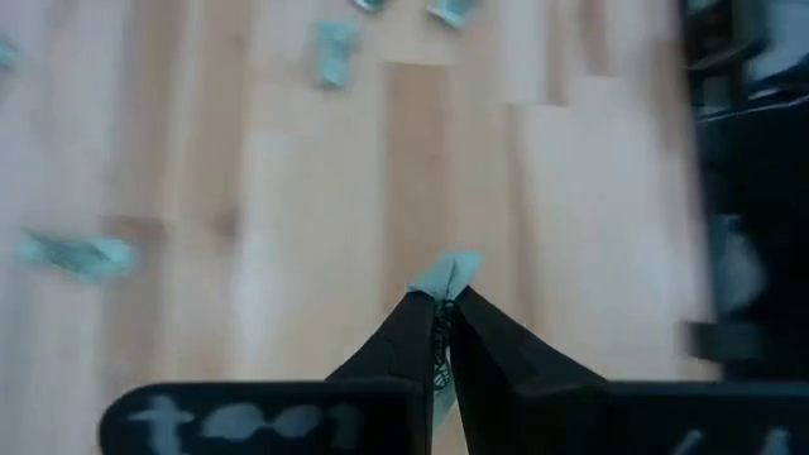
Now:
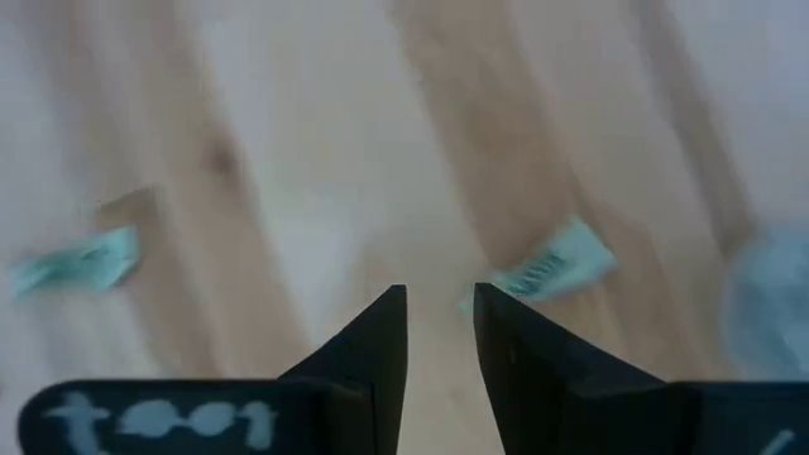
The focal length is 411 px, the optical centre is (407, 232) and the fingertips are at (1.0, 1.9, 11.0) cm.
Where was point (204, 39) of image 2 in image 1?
[254, 140]
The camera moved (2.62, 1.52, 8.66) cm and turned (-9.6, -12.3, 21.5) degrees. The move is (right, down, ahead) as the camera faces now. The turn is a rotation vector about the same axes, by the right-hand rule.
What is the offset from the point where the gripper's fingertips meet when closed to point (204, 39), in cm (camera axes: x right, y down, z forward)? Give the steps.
In image 1: (254, 140)
Lens distortion: small
Corrected for the turn = (254, 140) rotated by (9.6, 12.3, -21.5) degrees = (308, 120)
Parallax in x = 308 - 204 = 104 px
Pixels from centre = 308 - 407 = -99 px
Depth = (focal length * move right - pixels from centre * move ahead) / parallax = (411 * 2.62 - (-99) * 8.66) / 104 = (1076.82 - (-857.34)) / 104 = 1934.16 / 104 = 18.6 cm
Right of the camera ~ -9.3 cm
Down from the camera ~ -8.9 cm
From the fingertips = (right, down, depth) - fingertips = (-9.3, -8.9, 18.6) - (1.0, 1.9, 11.0) = (-10.3, -10.8, 7.6) cm
If I closed now, would that point be between the fingertips? no
